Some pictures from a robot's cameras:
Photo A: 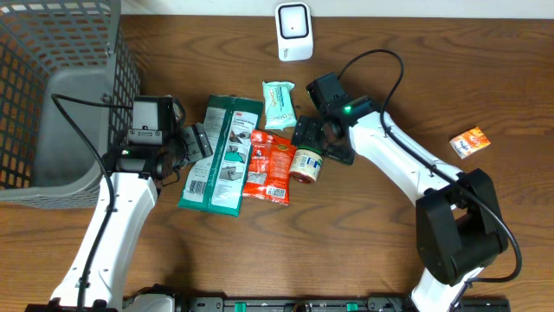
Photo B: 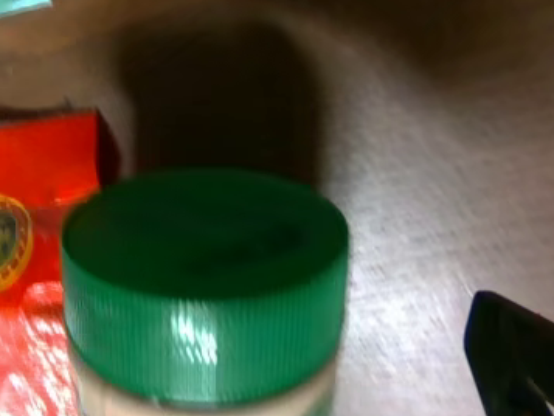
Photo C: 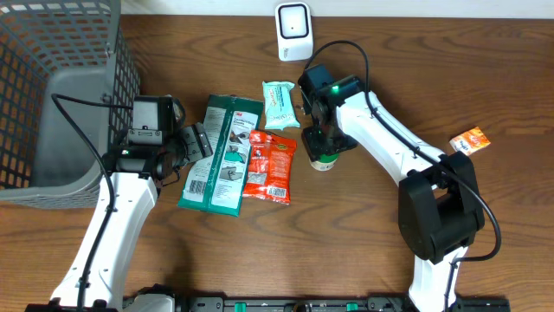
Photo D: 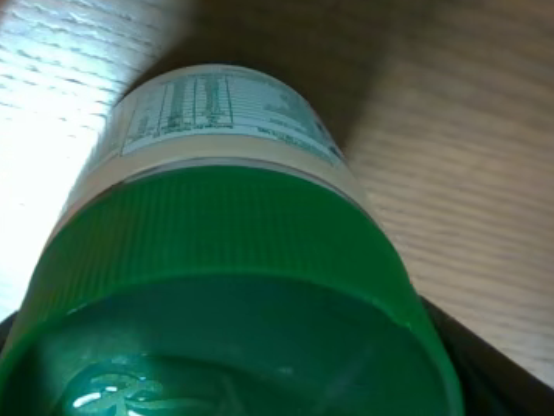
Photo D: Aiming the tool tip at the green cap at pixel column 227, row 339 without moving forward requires 0 inches right and 1 inch up.
